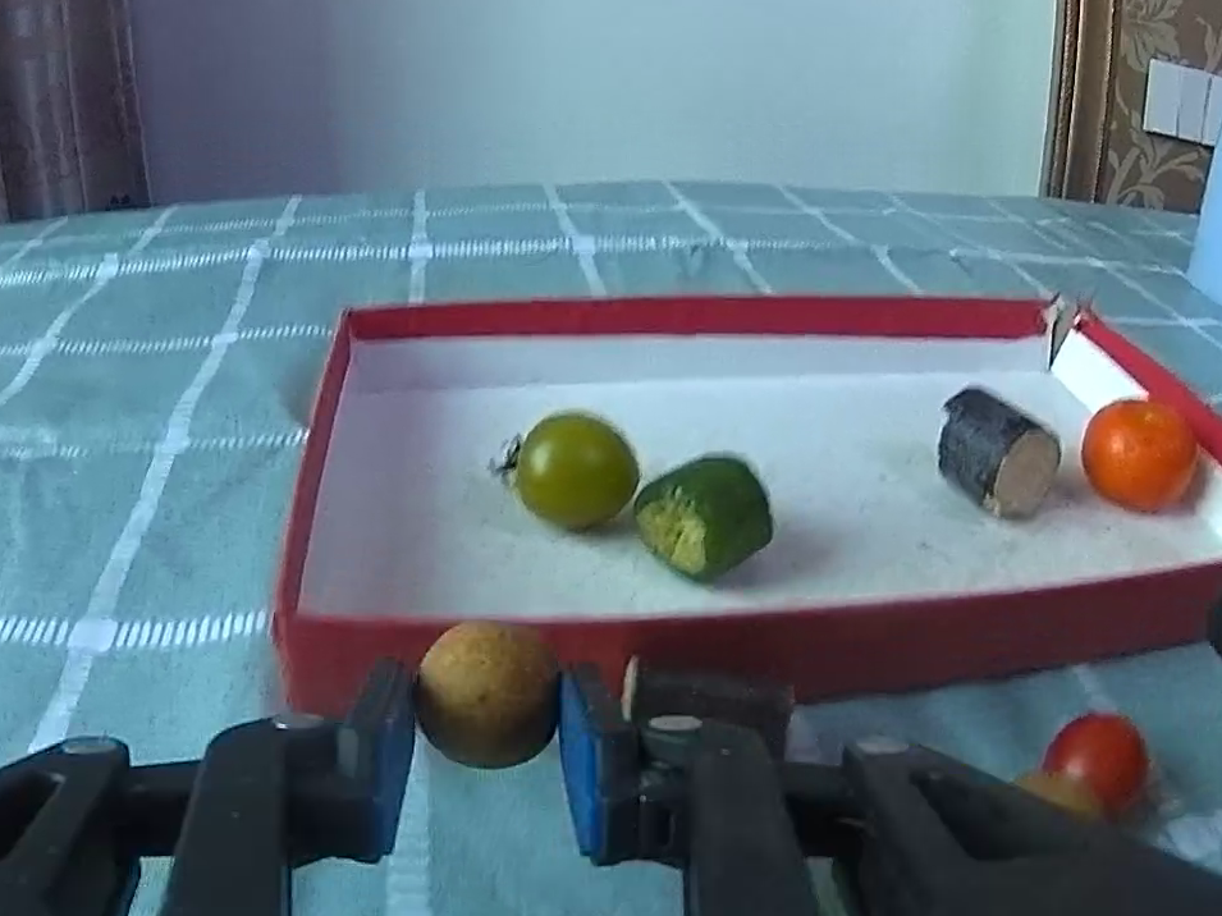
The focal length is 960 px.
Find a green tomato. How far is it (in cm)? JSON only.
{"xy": [577, 468], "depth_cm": 27.0}
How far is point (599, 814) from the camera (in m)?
0.100
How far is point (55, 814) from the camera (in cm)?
7.8
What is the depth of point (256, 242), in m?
0.525
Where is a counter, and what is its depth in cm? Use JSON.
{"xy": [5, 457], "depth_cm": 32.9}
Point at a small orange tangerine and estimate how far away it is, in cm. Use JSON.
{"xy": [1139, 453], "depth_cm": 27.6}
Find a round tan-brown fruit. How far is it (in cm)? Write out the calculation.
Pixel: (488, 692)
Opposite edges: (479, 768), (492, 622)
Size in pixels = sqrt((492 - 479)^2 + (768 - 622)^2) = 147 px
True size: about 2.3 cm
Depth = focal length * true size / size in pixels = 960 * 2.3 / 147 = 15.0 cm
